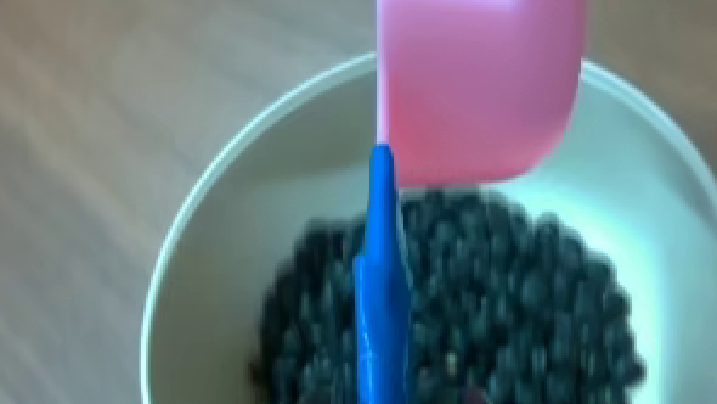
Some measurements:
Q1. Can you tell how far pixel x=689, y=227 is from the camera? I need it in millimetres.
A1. 217

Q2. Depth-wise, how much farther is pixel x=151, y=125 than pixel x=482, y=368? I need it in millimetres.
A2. 184

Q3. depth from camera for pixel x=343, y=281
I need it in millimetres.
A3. 268

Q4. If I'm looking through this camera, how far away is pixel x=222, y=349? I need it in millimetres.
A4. 262

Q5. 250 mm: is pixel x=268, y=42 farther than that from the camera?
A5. yes

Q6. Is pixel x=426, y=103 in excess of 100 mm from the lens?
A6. yes

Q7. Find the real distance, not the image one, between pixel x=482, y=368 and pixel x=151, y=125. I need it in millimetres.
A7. 254

